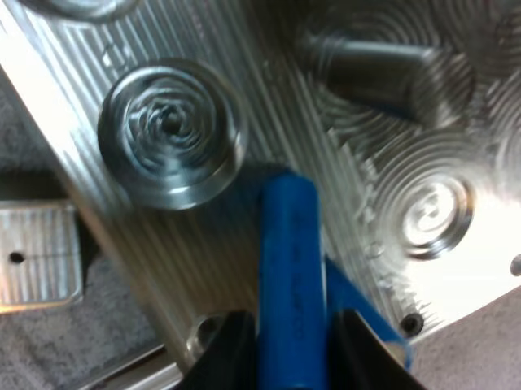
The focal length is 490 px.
Going by the image alone, is the metal fixture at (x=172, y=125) on the right or the left of the machined plate at (x=422, y=221)?
Answer:
left
Check this for me: is the metal fixture narrower than 9 centimetres? Write 1 for yes and 0 for no.
Answer:
1
To get to the metal fixture, does the machined plate at (x=422, y=221) need to travel up or down in the frame?
Answer:
up
